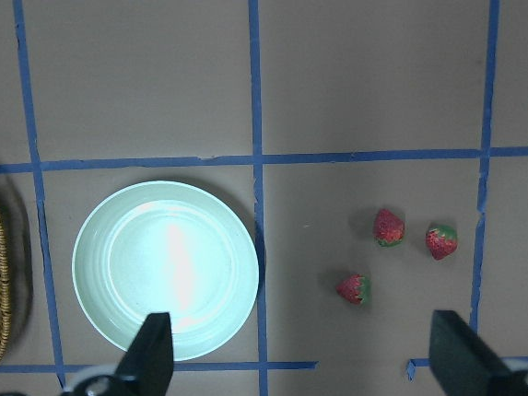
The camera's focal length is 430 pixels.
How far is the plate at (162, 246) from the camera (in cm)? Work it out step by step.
Real size ≈ 19.7 cm
Edges: (73, 249), (256, 288)
Apparent size = sqrt((256 - 73)^2 + (288 - 249)^2) = 187 px
Distance from the camera = focal length * real size / apparent size = 430 * 19.7 / 187 = 45.3 cm
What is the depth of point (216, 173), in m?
0.45
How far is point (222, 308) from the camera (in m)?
0.47
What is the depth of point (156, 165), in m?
0.45
